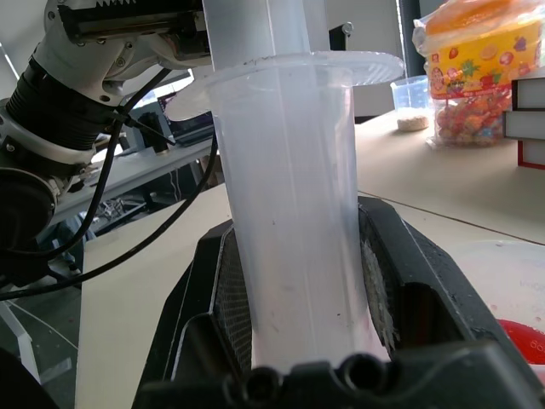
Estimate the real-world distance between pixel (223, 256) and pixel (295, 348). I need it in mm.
approx. 31 millimetres
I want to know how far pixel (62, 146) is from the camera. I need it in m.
approx. 0.236 metres
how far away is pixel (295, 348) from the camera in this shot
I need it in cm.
approx. 8.5 centimetres
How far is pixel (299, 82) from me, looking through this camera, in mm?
approx. 72 millimetres
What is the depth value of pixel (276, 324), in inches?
approx. 3.3 inches
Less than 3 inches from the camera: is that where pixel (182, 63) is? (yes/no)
no
